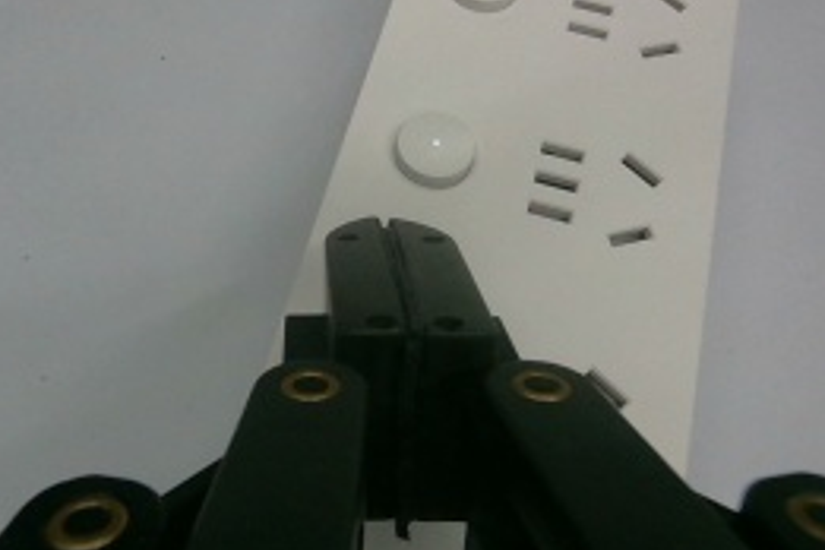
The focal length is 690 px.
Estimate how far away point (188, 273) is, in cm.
15.0
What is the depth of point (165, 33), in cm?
17.4
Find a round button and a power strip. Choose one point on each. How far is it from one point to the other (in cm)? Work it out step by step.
Round button: pixel (434, 140), depth ≈ 12.6 cm
Power strip: pixel (538, 128), depth ≈ 12.9 cm
Offset in the image plane ≈ 2.1 cm
Depth offset = 12.9 - 12.6 = 0.3 cm
Total distance = √(offset in the image plane² + depth offset²) = √(2.1² + 0.3²) = 2.1 cm
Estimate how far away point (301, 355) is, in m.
0.090
